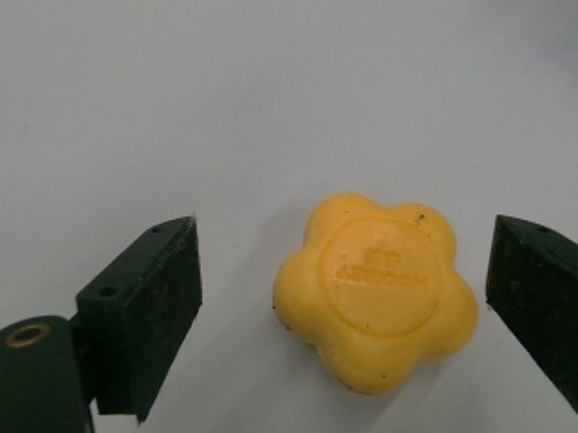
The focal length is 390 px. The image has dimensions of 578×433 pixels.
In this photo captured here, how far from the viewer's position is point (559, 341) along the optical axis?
0.07 meters

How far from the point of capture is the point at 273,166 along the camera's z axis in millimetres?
175

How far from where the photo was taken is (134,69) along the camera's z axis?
199 mm

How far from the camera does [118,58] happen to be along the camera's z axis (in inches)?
7.97

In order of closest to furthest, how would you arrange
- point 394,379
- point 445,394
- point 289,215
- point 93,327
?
point 93,327, point 394,379, point 445,394, point 289,215

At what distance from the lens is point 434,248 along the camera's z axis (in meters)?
0.12

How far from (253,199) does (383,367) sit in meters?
0.09

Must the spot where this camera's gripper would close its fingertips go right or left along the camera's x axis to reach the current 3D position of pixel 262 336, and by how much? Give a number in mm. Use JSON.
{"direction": "left", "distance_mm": 23}

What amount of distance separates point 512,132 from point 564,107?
0.113 ft

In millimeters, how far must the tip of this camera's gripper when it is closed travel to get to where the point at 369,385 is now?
41

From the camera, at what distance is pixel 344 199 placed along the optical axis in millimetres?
133

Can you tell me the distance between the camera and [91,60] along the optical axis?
0.661 feet

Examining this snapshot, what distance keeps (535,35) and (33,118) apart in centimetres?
26.2

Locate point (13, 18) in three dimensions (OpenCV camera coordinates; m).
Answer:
(-0.147, -0.106, 0.215)

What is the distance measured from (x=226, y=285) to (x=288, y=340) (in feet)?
0.10

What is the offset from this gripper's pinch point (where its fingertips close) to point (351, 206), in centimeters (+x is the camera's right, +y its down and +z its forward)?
(0.7, -1.1, 1.7)

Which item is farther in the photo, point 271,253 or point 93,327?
point 271,253

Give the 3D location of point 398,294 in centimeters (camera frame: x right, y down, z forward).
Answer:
(3.2, 2.3, 11.5)

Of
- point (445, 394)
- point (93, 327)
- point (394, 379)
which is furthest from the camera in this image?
point (445, 394)

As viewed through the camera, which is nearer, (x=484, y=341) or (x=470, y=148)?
(x=484, y=341)

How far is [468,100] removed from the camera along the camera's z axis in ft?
0.62

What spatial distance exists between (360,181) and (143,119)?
105mm

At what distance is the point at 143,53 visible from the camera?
20.3 centimetres

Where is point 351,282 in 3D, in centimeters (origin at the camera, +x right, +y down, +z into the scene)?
(1.9, 2.0, 11.6)

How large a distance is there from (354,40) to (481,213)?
0.11 m

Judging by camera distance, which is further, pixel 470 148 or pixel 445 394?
pixel 470 148

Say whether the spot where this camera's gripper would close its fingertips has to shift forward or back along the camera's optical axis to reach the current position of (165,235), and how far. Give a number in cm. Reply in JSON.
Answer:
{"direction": "back", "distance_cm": 2.4}
